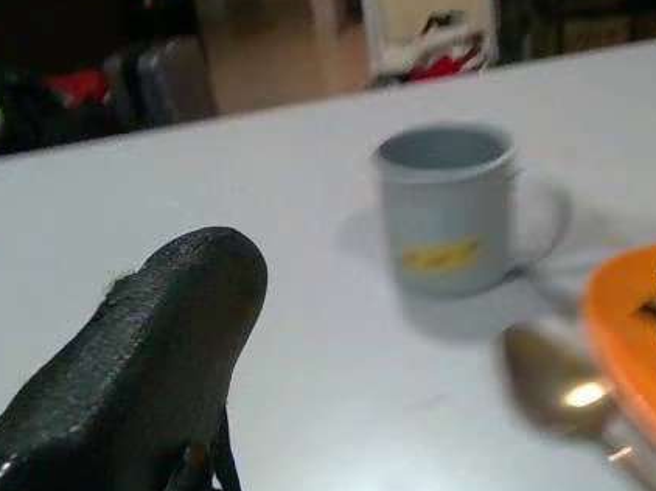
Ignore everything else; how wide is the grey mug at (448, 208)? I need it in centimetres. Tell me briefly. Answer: Maybe 7.4 cm.
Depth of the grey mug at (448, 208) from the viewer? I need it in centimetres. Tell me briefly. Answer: Estimated at 33.7 cm.
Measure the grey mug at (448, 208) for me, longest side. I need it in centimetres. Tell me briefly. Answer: About 10.6 cm.
